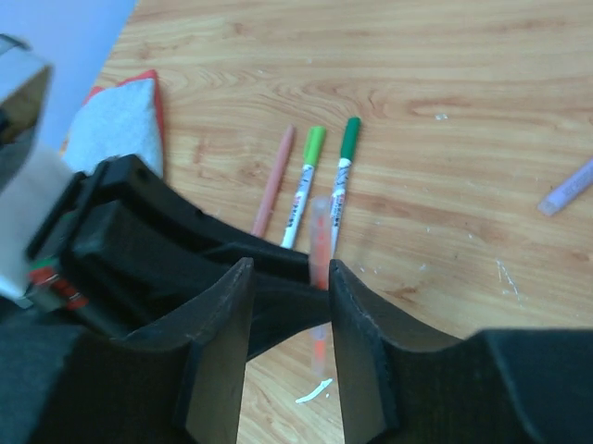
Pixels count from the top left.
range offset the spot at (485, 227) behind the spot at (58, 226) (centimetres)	12.7
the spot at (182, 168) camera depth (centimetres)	42.7
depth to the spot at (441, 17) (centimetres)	33.0
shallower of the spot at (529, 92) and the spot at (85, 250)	spot at (85, 250)
